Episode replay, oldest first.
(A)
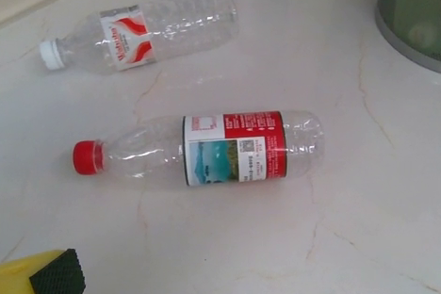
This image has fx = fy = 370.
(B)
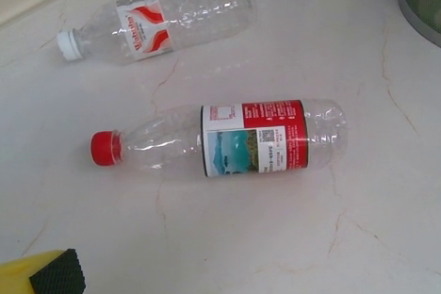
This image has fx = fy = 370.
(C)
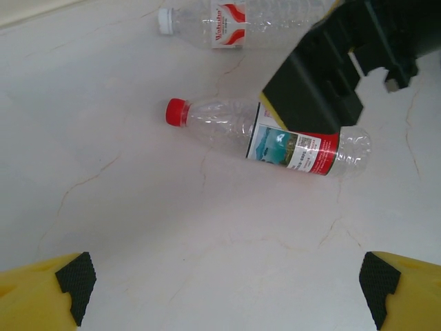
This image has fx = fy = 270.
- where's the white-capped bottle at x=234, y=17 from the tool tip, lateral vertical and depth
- Right 1.4 cm, then up 9.3 cm, then forward 33.1 cm
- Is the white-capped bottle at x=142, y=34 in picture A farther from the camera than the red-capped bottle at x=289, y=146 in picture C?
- Yes
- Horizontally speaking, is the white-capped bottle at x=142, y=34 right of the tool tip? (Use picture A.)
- No
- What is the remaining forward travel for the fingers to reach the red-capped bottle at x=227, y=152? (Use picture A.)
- ~21.4 cm
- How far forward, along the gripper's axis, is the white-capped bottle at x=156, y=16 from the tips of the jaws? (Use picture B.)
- ~34.7 cm
